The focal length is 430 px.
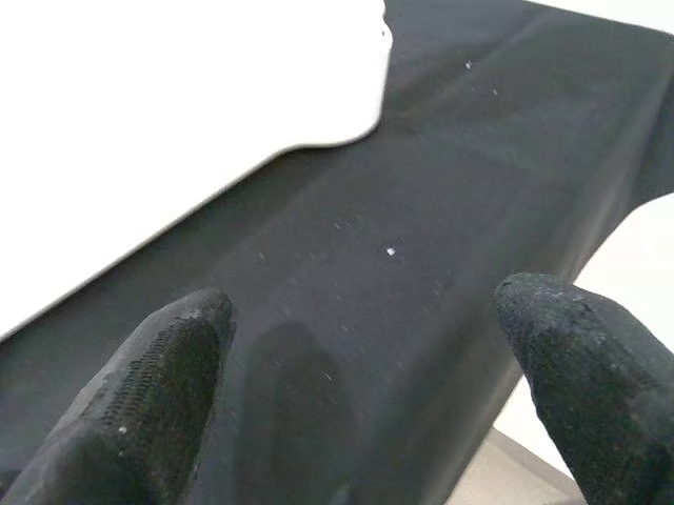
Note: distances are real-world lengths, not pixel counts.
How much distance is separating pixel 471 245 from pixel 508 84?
172 millimetres

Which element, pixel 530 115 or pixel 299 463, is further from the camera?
pixel 530 115

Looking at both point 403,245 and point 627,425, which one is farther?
point 403,245

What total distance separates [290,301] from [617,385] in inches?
5.09

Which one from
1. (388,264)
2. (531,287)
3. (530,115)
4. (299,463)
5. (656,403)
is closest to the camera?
(656,403)

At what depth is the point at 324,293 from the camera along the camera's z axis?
181 mm

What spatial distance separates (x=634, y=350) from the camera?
2.56 inches

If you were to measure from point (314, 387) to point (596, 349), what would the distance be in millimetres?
104

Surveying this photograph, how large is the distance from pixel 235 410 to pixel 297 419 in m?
0.021

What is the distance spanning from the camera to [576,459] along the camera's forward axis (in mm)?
72

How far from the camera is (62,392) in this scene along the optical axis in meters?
0.140

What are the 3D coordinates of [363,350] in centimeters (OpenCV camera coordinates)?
(0.8, 3.8, 16.4)

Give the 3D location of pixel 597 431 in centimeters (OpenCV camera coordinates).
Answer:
(4.1, 2.9, 6.9)

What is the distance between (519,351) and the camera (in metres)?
0.090

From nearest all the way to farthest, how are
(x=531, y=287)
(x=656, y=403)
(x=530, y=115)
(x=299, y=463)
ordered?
1. (x=656, y=403)
2. (x=531, y=287)
3. (x=299, y=463)
4. (x=530, y=115)

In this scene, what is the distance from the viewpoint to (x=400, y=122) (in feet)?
0.871

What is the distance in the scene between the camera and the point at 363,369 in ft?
0.520

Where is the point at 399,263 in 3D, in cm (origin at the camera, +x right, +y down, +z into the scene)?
(2.6, 0.5, 19.1)

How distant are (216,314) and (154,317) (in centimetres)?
1.2

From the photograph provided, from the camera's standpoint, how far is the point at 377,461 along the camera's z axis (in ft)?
0.455

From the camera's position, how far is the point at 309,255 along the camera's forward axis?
194mm

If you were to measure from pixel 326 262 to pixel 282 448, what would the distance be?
8.1 centimetres
